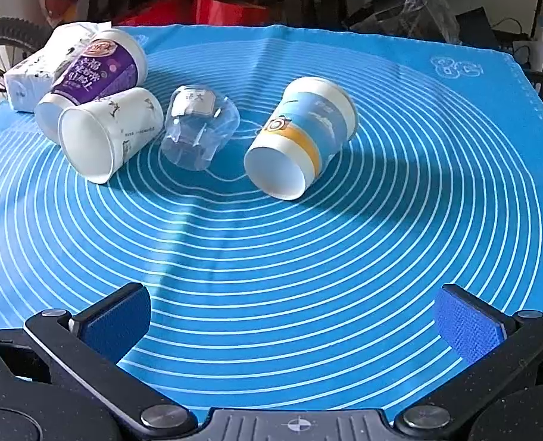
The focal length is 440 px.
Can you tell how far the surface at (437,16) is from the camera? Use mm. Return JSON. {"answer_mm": 964}
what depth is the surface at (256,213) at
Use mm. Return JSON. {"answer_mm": 329}
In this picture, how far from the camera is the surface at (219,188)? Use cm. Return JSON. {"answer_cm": 35.1}
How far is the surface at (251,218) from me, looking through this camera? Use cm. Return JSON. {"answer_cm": 32.6}
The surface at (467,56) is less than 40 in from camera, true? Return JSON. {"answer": true}
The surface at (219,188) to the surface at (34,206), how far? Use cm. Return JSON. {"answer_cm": 16.1}
